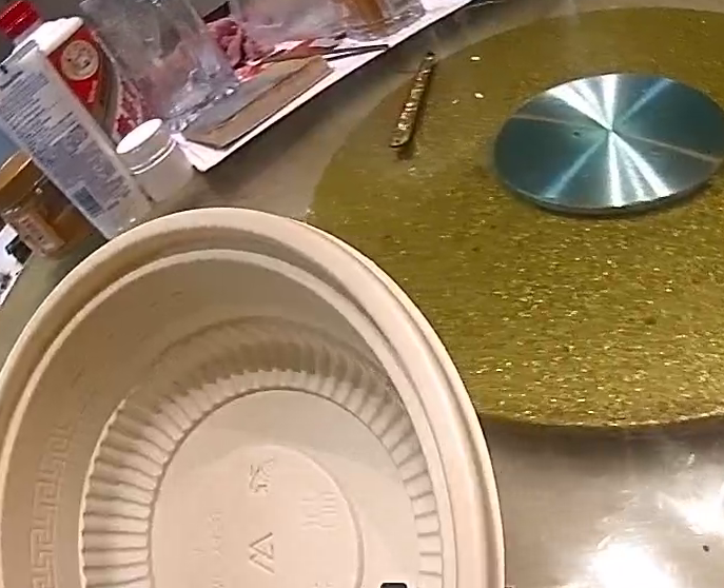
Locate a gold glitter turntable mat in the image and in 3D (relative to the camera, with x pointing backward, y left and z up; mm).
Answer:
[662, 293], at (-233, -114, 4)

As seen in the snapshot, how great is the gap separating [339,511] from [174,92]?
1.472ft

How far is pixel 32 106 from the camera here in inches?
14.97

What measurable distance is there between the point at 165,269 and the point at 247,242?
2.5 cm

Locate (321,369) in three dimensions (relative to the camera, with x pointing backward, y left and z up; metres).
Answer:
(-0.153, 0.009, -0.018)

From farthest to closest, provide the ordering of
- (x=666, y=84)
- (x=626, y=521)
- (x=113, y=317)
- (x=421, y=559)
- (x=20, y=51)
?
(x=20, y=51)
(x=666, y=84)
(x=626, y=521)
(x=113, y=317)
(x=421, y=559)

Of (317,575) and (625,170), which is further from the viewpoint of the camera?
(625,170)

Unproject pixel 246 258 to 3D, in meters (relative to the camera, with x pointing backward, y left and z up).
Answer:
(-0.139, 0.025, 0.008)

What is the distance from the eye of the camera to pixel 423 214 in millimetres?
320

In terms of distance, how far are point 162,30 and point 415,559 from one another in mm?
453

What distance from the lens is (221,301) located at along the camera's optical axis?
15.5cm

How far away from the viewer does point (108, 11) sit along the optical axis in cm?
44.4

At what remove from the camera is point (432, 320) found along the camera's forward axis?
271 millimetres

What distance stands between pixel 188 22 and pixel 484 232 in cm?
30.3

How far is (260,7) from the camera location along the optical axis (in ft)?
1.654

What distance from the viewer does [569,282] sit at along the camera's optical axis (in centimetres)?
25.5

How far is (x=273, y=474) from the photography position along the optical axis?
0.156 meters

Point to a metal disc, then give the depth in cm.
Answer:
[614,140], 29.6 cm

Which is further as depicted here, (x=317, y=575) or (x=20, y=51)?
(x=20, y=51)
